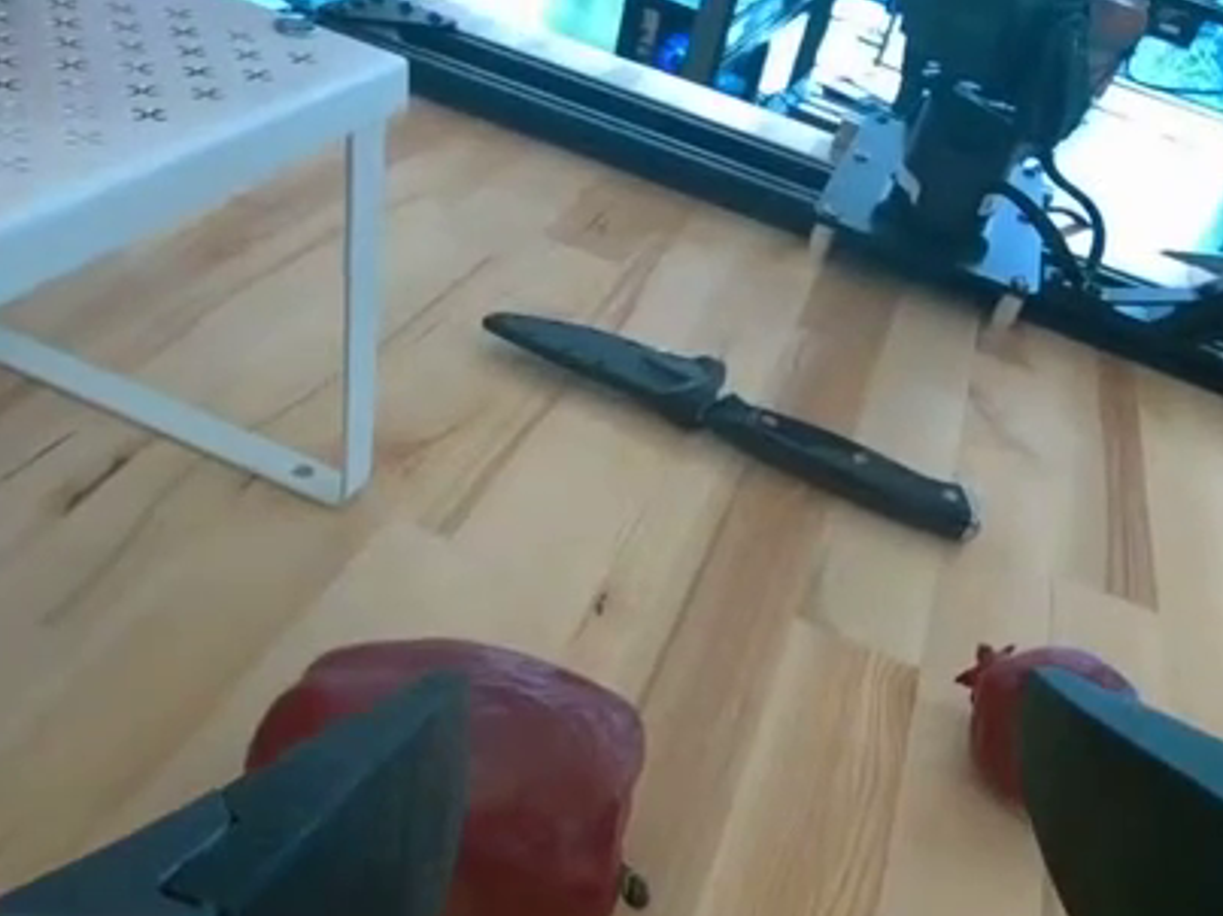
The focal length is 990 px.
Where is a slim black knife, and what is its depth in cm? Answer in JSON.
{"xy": [675, 380], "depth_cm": 38.8}
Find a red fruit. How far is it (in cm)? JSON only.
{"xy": [538, 884], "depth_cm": 19.4}
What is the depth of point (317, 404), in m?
0.345
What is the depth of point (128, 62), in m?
0.194
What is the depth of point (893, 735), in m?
0.296
